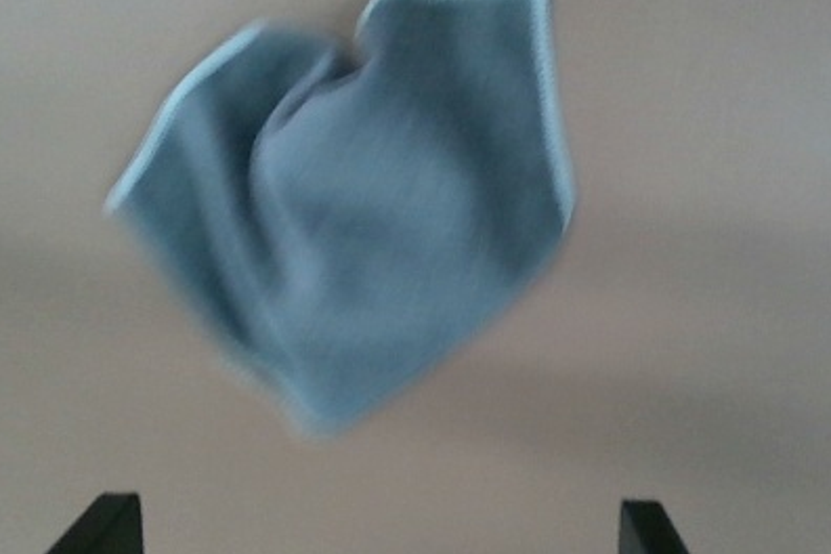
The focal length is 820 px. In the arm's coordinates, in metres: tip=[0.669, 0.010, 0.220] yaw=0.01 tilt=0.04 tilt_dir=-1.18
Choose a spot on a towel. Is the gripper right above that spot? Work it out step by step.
Towel: at (345, 208)
Going straight down, the gripper lands at: (407, 284)
Offset right in the image: about -0.026 m
Offset up in the image: about 0.036 m
Image right, in the arm's axes = (cos(yaw), sin(yaw)) = (cos(0.01), sin(0.01)) = (1.000, 0.010)
Image up, in the arm's axes = (-sin(yaw), cos(yaw)) = (-0.010, 1.000)
Move = offset right * image right + offset up * image up = -0.026 * (1.000, 0.010) + 0.036 * (-0.010, 1.000) = (-0.026, 0.036) m
New position = tip + move = (0.669, 0.010) + (-0.026, 0.036) = (0.643, 0.046) m
Distance to move = sqrt((-0.026)^2 + 0.036^2) = 0.044 m
Lined up (within 0.02 m)? 0.044 >= 0.02, so no
